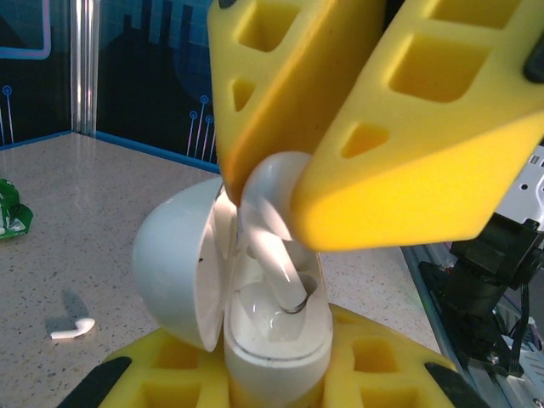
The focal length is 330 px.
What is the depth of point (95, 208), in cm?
46.2
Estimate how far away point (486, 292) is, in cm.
39.9
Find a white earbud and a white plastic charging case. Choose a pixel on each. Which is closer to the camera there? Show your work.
White earbud: pixel (86, 323), depth ≈ 27.9 cm
White plastic charging case: pixel (180, 255), depth ≈ 5.4 cm
Compare the depths: 5.4 < 27.9
Closer to the camera: white plastic charging case
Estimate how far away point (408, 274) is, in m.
0.501
